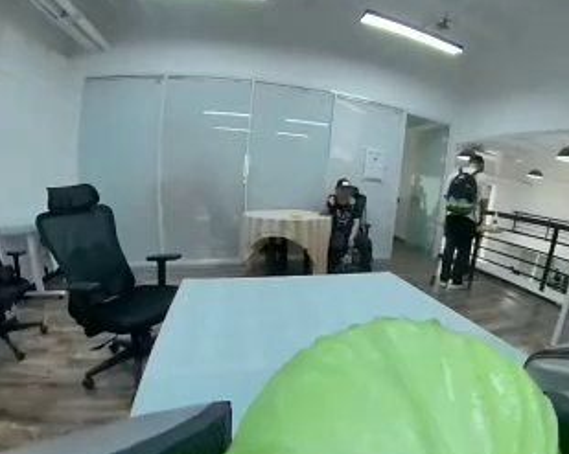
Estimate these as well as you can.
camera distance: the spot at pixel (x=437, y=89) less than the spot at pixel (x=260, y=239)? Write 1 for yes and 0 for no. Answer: 0
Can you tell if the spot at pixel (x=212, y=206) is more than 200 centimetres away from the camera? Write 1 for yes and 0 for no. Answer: 1
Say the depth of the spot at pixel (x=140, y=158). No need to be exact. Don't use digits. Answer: Three hundred thirty-seven centimetres
